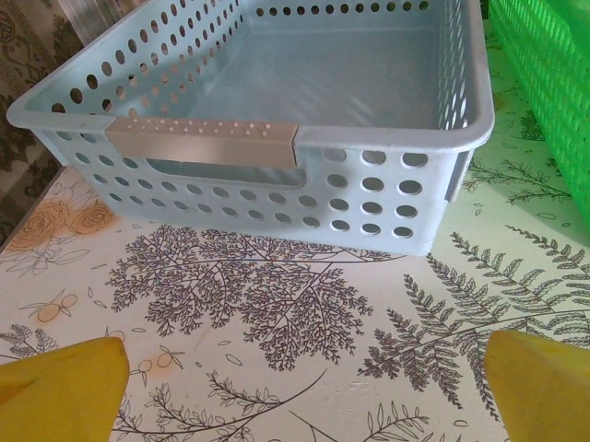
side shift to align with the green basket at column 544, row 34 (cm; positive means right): 13
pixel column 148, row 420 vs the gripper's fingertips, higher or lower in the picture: lower
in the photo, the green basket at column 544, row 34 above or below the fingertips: above
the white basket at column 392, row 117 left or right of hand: right
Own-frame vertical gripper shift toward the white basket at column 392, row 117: up
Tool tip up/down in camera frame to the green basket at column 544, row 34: up
